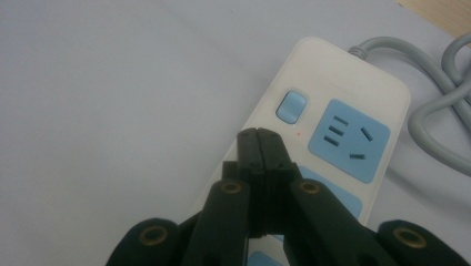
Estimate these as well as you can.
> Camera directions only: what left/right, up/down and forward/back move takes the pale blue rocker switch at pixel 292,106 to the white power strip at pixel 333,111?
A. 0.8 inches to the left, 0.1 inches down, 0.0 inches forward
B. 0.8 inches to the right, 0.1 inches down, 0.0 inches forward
B
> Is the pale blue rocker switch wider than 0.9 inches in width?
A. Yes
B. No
B
